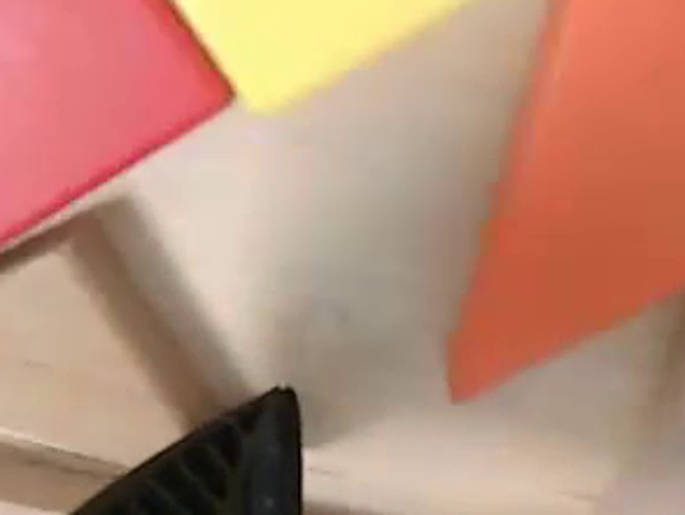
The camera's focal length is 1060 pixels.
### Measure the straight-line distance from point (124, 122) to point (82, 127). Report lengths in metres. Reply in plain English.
The vector from point (124, 122) to point (82, 127) has a length of 0.004 m.

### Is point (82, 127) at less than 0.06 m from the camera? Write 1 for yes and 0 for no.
0

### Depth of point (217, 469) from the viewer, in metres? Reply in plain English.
The camera sees point (217, 469) at a depth of 0.110 m.

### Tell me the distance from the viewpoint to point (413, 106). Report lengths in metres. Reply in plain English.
The distance from the camera to point (413, 106) is 0.108 m.

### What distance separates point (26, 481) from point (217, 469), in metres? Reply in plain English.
Straight-line distance, point (26, 481) to point (217, 469): 0.032 m.

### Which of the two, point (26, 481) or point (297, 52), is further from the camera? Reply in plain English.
Seen from the camera, of point (26, 481) and point (297, 52) the further one is point (26, 481).

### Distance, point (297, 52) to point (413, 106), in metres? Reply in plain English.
Going straight from point (297, 52) to point (413, 106) covers 0.015 m.

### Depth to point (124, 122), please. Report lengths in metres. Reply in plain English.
The distance between the lens and point (124, 122) is 0.103 m.

